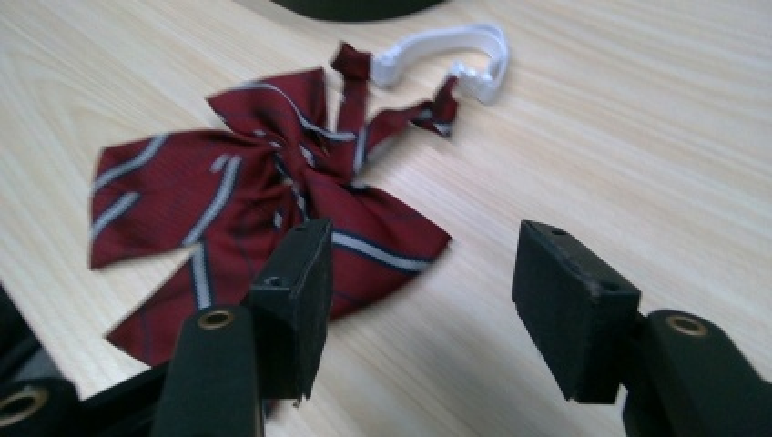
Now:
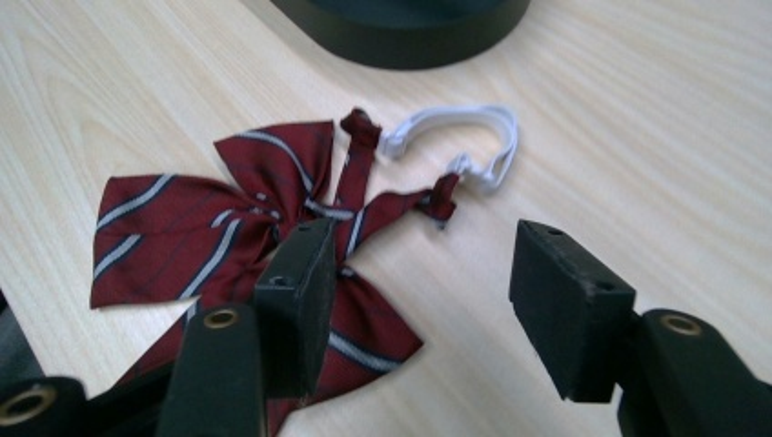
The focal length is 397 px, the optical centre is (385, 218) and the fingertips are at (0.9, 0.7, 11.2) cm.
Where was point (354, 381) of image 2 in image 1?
[384, 285]
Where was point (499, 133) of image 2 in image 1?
[487, 51]
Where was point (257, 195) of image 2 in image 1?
[255, 133]
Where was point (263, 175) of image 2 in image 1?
[258, 116]
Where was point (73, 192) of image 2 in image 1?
[66, 170]
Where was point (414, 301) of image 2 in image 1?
[433, 207]
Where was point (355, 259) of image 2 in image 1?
[365, 173]
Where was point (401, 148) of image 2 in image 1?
[394, 75]
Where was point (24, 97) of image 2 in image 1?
[14, 100]
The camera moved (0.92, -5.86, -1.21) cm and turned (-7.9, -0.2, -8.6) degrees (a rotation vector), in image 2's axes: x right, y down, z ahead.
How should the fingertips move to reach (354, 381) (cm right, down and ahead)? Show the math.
Same point in image 1: (384, 285)
Lens distortion: small
Without the rotation = (384, 285) rotated by (7.9, 0.2, 8.6) degrees = (380, 229)
Disparity in y = 229 - 381 = -152 px
Pixels from centre = 229 - 218 = 11 px
Depth = (focal length · move down - pixels from centre · move ahead) / disparity = (397 · (-5.86) - 11 · (-1.21)) / (-152) = (-2326.42 - (-13.31)) / (-152) = -2313.11 / (-152) = 15.2 cm
Right of the camera = (x - centre x) · depth / focal length = (354 - 385) · 15.2 / 397 = -1.2 cm
Down from the camera = (y - centre y) · depth / focal length = (381 - 218) · 15.2 / 397 = 6.2 cm
From the fingertips = (right, down, depth) - fingertips = (-1.2, 6.2, 15.2) - (0.9, 0.7, 11.2) = (-2.1, 5.5, 4.0) cm
Would closing now pinch that exact spot? no
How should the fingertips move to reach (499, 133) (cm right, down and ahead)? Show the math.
Same point in image 1: (487, 51)
Lens distortion: small
Without the rotation = (487, 51) rotated by (7.9, 0.2, 8.6) degrees = (525, 1)
Disparity in y = 1 - 133 = -132 px
Pixels from centre = 1 - 218 = -217 px
Depth = (focal length · move down - pixels from centre · move ahead) / disparity = (397 · (-5.86) - (-217) · (-1.21)) / (-132) = (-2326.42 - 262.57) / (-132) = -2588.99 / (-132) = 19.6 cm
Right of the camera = (x - centre x) · depth / focal length = (499 - 385) · 19.6 / 397 = 5.6 cm
Down from the camera = (y - centre y) · depth / focal length = (133 - 218) · 19.6 / 397 = -4.2 cm
From the fingertips = (right, down, depth) - fingertips = (5.6, -4.2, 19.6) - (0.9, 0.7, 11.2) = (4.7, -4.9, 8.4) cm
Would closing now pinch that exact spot? no
